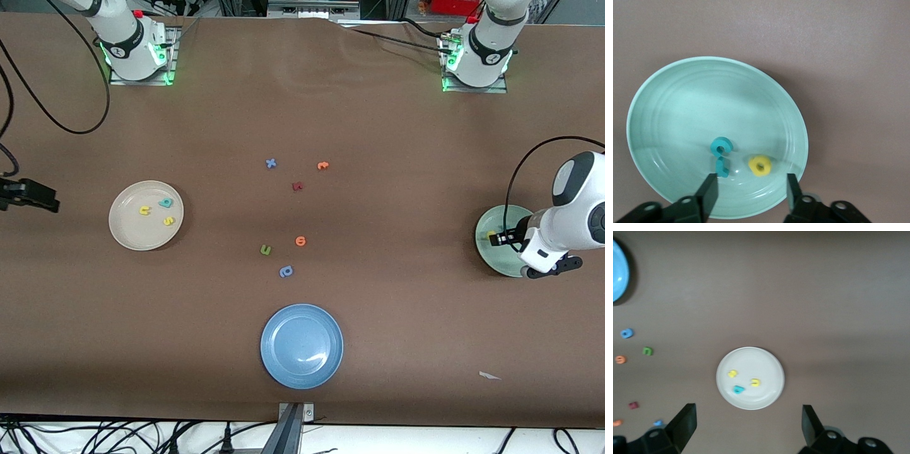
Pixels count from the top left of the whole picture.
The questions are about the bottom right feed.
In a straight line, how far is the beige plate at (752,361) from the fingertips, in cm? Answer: 37.8 centimetres away.
